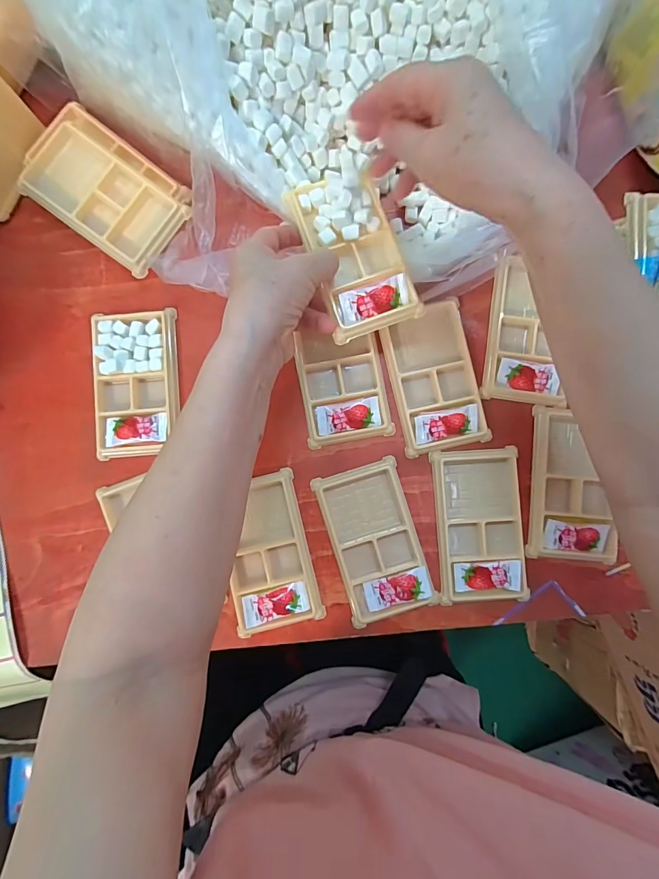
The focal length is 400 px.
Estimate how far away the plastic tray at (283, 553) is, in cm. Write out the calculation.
Opposite edges: (252, 480), (287, 625)
Real span ~ 13.6 cm
Apparent span = sqrt((287 - 252)**2 + (625 - 480)**2) = 149 px
Depth = focal length * real span / apparent span = 400 * 13.6 / 149 = 36.5 cm
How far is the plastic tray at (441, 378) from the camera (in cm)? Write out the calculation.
Opposite edges: (428, 305), (460, 446)
Real span ~ 13.4 cm
Apparent span = sqrt((460 - 428)**2 + (446 - 305)**2) = 145 px
Depth = focal length * real span / apparent span = 400 * 13.4 / 145 = 37.0 cm
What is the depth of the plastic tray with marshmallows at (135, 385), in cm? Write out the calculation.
Opposite edges: (133, 313), (139, 456)
Real span ~ 13.5 cm
Apparent span = sqrt((139 - 133)**2 + (456 - 313)**2) = 143 px
Depth = focal length * real span / apparent span = 400 * 13.5 / 143 = 37.8 cm
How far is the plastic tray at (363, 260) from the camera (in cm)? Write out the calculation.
Opposite edges: (323, 179), (380, 329)
Real span ~ 13.4 cm
Apparent span = sqrt((380 - 323)**2 + (329 - 179)**2) = 160 px
Depth = focal length * real span / apparent span = 400 * 13.4 / 160 = 33.5 cm
